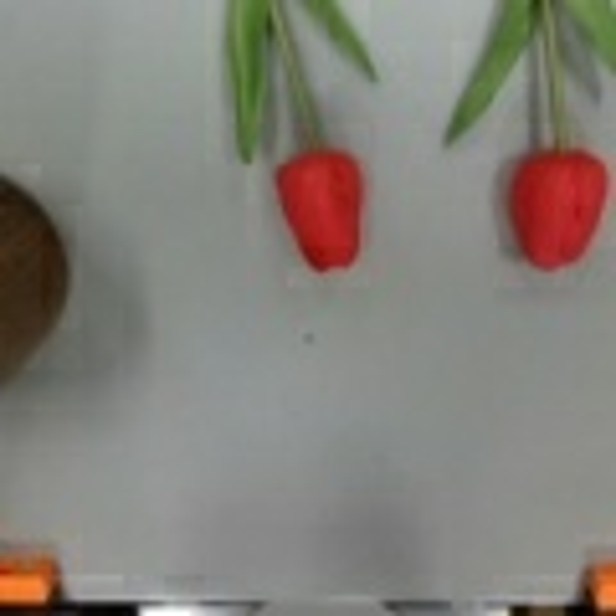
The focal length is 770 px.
- Are the camera and the vase at (23, 290) separated by more than 100 millimetres? Return a boolean.
- True
- Find the distance between the spot at (130, 53) and the camera. Answer in a sentence.
- The depth of the spot at (130, 53) is 296 millimetres.
- What's the z-distance of the spot at (582, 213) from the camera? Answer in a sentence.
- Measured from the camera, the spot at (582, 213) is 287 millimetres away.
- Taking the spot at (310, 105) as the reference, how far behind it is the spot at (536, 490) in depth? Answer in a sentence.
- The offset in depth of the spot at (536, 490) relative to the spot at (310, 105) is 64 millimetres.
- Depth to the spot at (120, 279), please. Answer in a sentence.
- Looking through the camera, the spot at (120, 279) is about 331 millimetres away.
